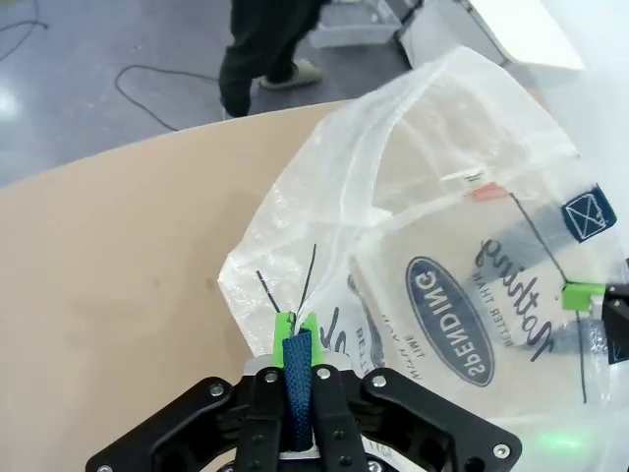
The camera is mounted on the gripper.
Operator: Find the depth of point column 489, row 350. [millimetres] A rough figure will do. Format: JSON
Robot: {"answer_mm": 219}
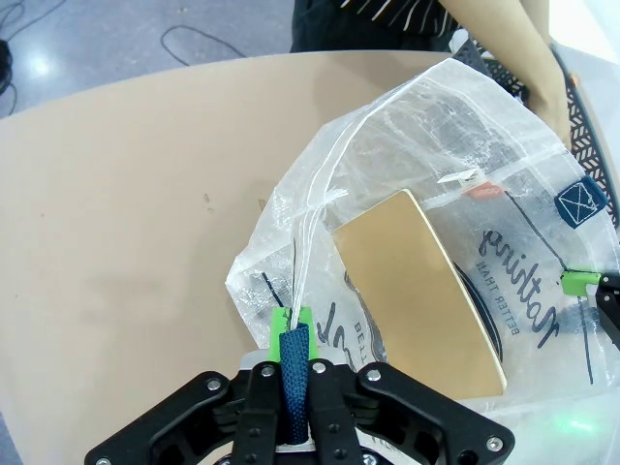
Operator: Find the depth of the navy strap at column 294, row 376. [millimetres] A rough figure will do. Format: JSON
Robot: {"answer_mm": 110}
